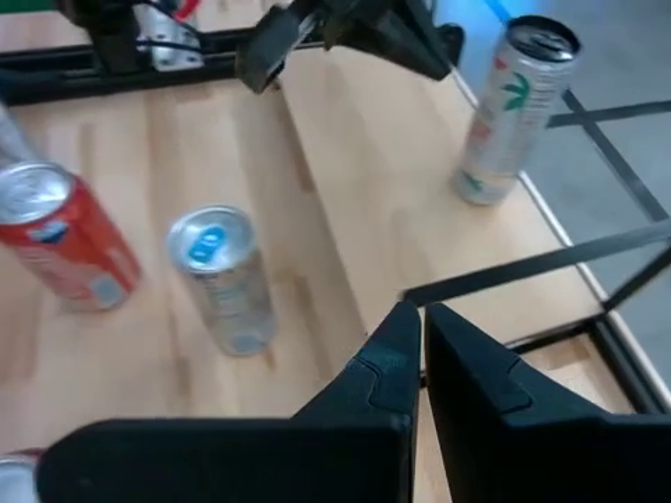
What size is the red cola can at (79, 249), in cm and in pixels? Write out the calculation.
Actual size ≈ 12.6 cm
Endpoints: (0, 171), (126, 296)
Size in the image = √((126 - 0)² + (296 - 171)²) = 177 px
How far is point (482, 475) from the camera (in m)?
0.065
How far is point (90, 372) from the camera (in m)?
0.353
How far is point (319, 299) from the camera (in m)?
0.407
